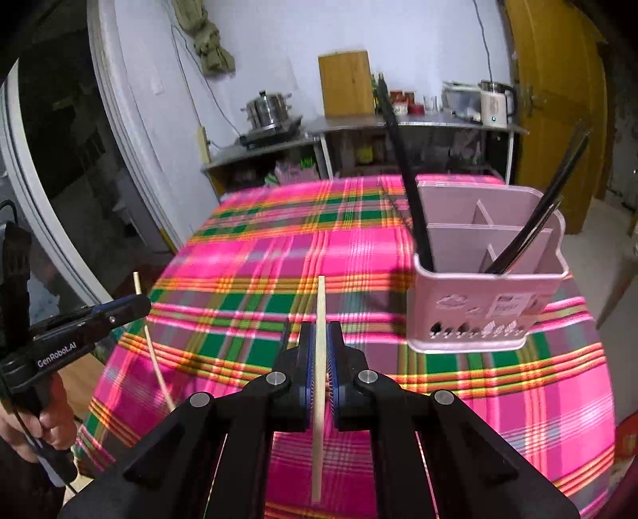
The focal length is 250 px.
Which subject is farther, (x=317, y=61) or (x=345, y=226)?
(x=317, y=61)

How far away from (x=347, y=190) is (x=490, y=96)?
100.0cm

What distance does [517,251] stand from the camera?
126mm

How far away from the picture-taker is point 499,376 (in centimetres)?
18.0

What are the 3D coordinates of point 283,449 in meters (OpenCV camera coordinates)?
(-0.032, 0.172, 0.185)

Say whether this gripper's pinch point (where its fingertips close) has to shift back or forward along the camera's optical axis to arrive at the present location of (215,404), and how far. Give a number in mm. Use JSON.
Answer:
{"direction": "back", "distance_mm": 65}

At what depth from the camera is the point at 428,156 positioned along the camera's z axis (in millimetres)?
1298

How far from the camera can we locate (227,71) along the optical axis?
119.7 cm

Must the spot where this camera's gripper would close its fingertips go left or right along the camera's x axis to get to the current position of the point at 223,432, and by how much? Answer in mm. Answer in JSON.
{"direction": "left", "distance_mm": 30}

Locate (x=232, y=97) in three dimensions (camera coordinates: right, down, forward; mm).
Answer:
(-602, -1205, 1351)

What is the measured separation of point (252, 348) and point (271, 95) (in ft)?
4.43

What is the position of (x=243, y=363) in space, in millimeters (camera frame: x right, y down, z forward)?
(-88, 112, 268)

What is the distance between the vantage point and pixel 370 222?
1.368 feet

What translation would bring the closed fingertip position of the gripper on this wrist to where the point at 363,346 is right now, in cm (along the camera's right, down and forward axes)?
(4.8, 4.7, 12.4)

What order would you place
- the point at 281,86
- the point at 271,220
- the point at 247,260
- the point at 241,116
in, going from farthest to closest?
the point at 241,116
the point at 281,86
the point at 271,220
the point at 247,260

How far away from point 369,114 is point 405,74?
15.00 inches

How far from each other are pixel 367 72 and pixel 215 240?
53.03 inches

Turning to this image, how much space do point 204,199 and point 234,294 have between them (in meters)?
1.25

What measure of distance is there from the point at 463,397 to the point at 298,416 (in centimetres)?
20.2

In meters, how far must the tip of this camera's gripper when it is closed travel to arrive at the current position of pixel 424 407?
0.07

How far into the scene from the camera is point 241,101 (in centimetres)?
137.2

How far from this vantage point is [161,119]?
0.93 metres

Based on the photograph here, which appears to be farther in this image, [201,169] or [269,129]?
[201,169]

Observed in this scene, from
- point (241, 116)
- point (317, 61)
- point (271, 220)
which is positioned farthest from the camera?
point (241, 116)

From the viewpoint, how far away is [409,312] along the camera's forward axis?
266 millimetres

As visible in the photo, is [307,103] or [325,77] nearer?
[325,77]

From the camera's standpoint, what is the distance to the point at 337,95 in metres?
1.25
